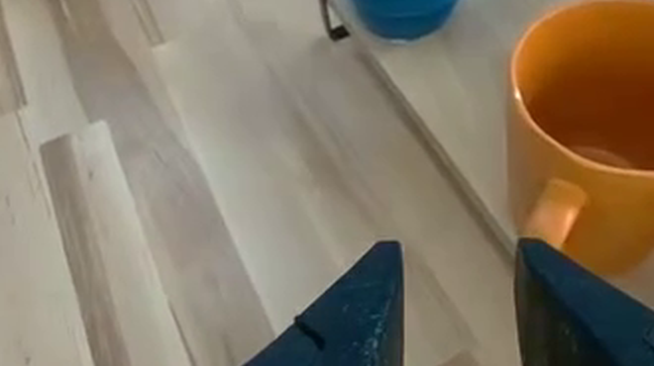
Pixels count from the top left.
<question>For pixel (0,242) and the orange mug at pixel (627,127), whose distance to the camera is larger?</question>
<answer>pixel (0,242)</answer>
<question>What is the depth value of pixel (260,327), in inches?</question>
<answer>13.5</answer>
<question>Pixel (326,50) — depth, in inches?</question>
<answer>17.5</answer>
